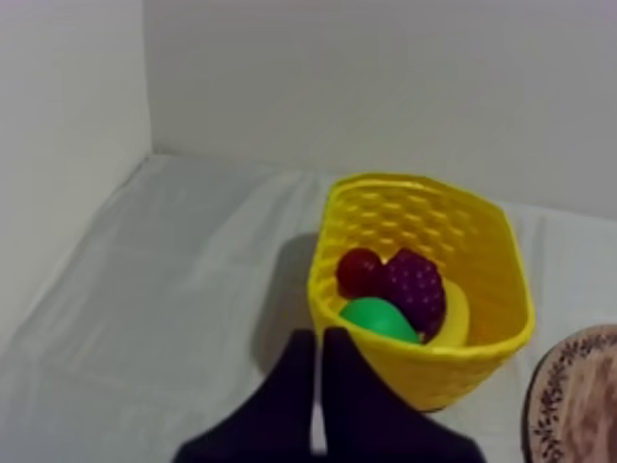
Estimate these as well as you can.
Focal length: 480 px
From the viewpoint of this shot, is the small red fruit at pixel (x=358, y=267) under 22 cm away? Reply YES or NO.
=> NO
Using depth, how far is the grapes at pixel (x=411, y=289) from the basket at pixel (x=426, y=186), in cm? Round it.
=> around 13 cm
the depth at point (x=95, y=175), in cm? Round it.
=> around 58 cm
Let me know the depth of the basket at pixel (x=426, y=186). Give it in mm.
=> around 524 mm
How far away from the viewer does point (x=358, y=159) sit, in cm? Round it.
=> around 71 cm
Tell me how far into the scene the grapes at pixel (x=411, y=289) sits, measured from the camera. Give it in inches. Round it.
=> around 18 in
